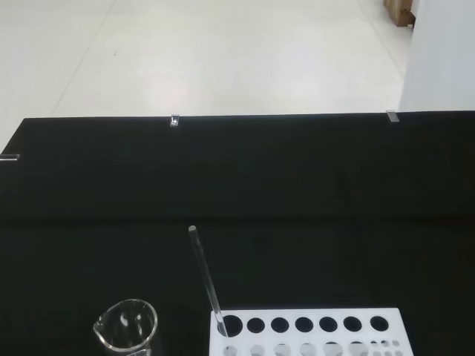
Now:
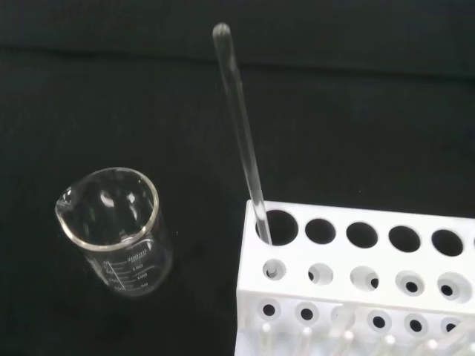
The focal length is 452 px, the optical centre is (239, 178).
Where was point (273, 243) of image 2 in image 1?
[228, 335]
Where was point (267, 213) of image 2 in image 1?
[223, 318]
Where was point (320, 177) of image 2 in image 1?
[259, 292]
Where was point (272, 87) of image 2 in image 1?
[223, 233]
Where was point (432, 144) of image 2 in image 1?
[330, 264]
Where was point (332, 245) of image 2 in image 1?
[262, 333]
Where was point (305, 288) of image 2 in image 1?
out of view
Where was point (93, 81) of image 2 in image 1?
[99, 240]
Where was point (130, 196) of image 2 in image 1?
[138, 316]
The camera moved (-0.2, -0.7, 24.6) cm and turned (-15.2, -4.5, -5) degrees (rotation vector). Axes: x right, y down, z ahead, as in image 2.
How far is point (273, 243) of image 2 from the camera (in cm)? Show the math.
In image 1: (228, 335)
Lens distortion: small
With the camera's turn undone = (228, 335) rotated by (15.2, 4.5, 5) degrees = (255, 209)
Disparity in y = 209 - 243 = -34 px
Pixels from centre = 209 - 178 = 31 px
Depth = (focal length * move down - pixels from centre * move ahead) / disparity = (452 * (-0.7) - 31 * 24.6) / (-34) = (-316.4 - 762.6) / (-34) = -1079 / (-34) = 31.7 cm
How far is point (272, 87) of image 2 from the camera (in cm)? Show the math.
In image 1: (223, 233)
Lens distortion: small
With the camera's turn undone = (223, 233) rotated by (15.2, 4.5, 5) degrees = (259, 112)
Disparity in y = 112 - 87 = 25 px
Pixels from centre = 112 - 178 = -66 px
Depth = (focal length * move down - pixels from centre * move ahead) / disparity = (452 * (-0.7) - (-66) * 24.6) / 25 = (-316.4 - (-1623.6)) / 25 = 1307.2 / 25 = 52.3 cm
